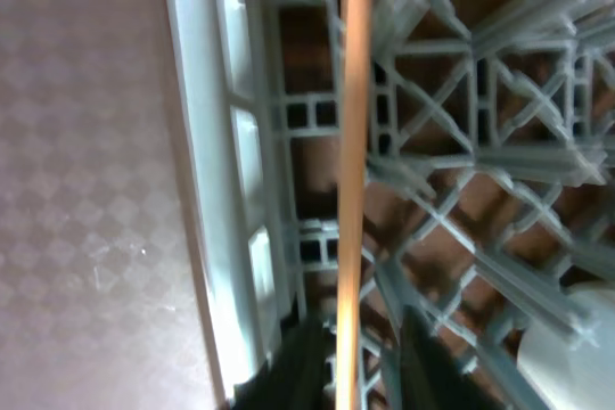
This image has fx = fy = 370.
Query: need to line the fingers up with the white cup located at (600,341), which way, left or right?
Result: My answer: right.
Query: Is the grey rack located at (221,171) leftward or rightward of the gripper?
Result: For the grey rack located at (221,171), it's left.
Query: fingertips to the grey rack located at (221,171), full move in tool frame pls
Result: In the end effector's own frame, reaching the grey rack located at (221,171) takes a move of 3 centimetres left, 4 centimetres up and 1 centimetre forward.
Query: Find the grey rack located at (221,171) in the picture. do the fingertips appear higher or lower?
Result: In the picture, the fingertips appear lower than the grey rack located at (221,171).
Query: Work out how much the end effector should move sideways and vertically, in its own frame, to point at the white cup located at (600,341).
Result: It's 11 centimetres right and 5 centimetres down in the gripper's frame.
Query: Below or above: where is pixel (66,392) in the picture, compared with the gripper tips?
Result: In the picture, pixel (66,392) is below the gripper tips.
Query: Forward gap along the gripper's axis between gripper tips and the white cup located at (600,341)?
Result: I'd say 5 centimetres.
